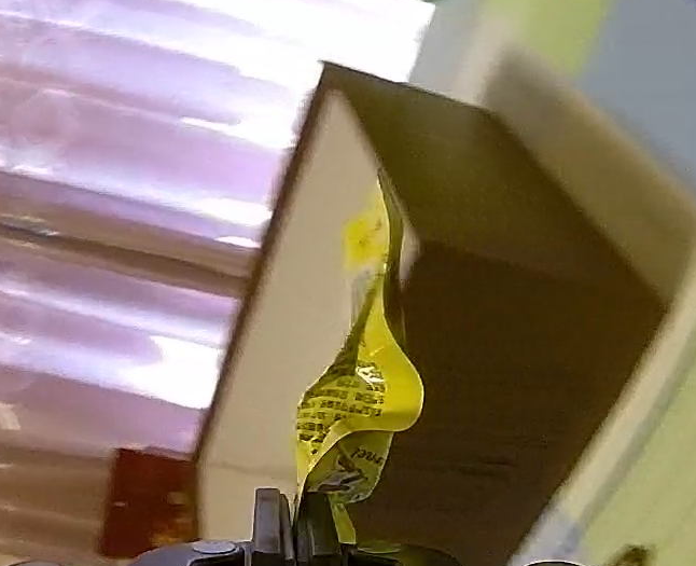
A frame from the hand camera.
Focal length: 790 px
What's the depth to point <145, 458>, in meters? It's about 0.707 m away.
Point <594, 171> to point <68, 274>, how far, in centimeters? About 142.8 cm.
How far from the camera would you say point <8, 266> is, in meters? Around 1.598 m.
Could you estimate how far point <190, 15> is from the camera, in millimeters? It's 1459 mm away.
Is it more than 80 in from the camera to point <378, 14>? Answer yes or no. No
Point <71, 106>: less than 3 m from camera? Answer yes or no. Yes
